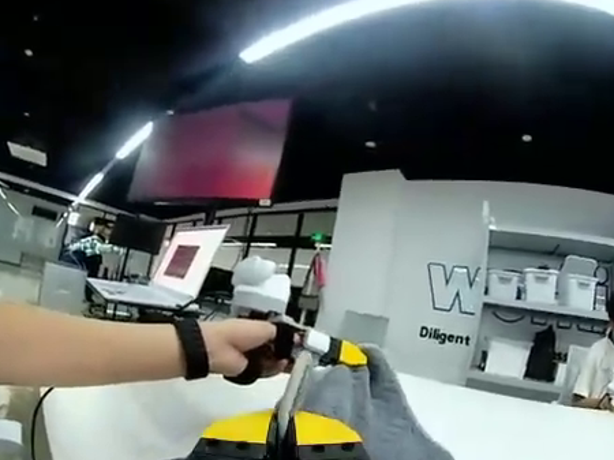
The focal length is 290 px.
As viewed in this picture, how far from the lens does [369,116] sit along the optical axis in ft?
8.55

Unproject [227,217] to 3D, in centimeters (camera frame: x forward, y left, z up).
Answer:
(559.3, 157.0, 26.7)

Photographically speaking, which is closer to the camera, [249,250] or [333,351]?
[333,351]

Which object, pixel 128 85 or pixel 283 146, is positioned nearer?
pixel 283 146

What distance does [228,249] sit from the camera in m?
5.28

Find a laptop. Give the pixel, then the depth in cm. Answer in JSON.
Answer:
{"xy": [179, 266], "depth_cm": 83.6}

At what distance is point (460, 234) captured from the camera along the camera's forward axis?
2.66m

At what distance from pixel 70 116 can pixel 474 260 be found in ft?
17.16

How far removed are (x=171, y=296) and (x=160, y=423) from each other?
0.53 metres

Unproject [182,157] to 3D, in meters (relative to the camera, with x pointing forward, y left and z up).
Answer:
(0.868, 0.399, 0.251)

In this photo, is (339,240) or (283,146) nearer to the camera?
(283,146)

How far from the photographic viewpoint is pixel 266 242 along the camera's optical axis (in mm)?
4826

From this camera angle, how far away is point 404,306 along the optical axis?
2733 millimetres

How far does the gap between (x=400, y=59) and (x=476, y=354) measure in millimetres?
2516

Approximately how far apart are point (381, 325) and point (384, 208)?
4.020ft

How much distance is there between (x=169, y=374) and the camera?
233 mm

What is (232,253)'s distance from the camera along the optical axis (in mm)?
5170

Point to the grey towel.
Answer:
[395,423]

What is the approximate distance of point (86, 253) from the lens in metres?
3.37
